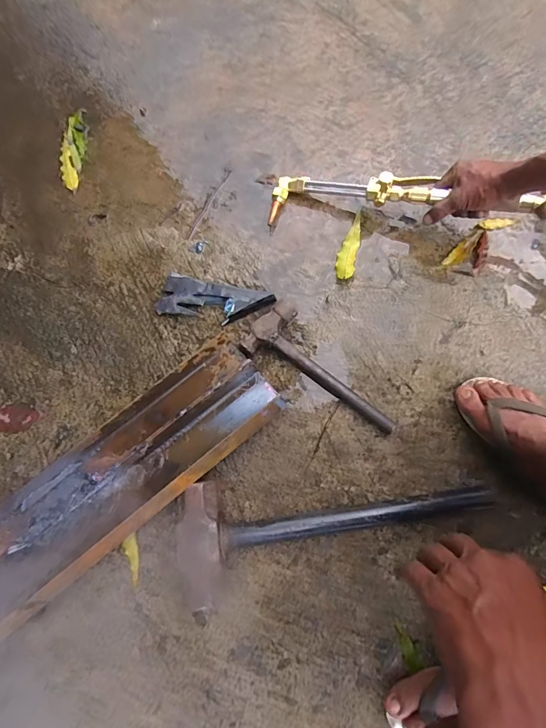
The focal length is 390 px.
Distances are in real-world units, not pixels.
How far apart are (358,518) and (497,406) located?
253 millimetres

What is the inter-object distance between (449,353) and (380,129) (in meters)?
0.430

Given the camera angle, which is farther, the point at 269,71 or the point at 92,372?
the point at 269,71

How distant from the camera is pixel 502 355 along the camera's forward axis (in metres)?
0.610

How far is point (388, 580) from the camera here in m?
0.545

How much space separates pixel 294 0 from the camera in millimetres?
780

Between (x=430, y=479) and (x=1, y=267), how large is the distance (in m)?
0.770

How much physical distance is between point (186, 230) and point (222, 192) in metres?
0.095

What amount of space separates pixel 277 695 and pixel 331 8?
46.07 inches

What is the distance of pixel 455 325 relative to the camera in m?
0.625

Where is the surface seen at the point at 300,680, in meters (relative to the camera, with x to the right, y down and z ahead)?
(0.036, 0.422, 0.520)

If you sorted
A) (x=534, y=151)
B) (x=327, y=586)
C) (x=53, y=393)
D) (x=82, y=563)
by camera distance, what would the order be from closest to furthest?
(x=82, y=563) → (x=327, y=586) → (x=53, y=393) → (x=534, y=151)

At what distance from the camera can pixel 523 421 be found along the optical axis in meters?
0.535

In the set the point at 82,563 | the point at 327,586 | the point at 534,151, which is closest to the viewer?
the point at 82,563

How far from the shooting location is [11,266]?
663mm

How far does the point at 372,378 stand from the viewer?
2.010 feet

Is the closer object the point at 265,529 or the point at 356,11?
the point at 265,529

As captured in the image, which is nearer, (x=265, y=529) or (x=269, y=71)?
(x=265, y=529)

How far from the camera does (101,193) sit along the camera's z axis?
0.694m

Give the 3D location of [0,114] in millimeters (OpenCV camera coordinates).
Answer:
(-509, -466, 730)

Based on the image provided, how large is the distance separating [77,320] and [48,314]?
0.049 m

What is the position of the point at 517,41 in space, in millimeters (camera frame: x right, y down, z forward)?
(460, -608, 736)

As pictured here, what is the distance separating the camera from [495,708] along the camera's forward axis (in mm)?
197
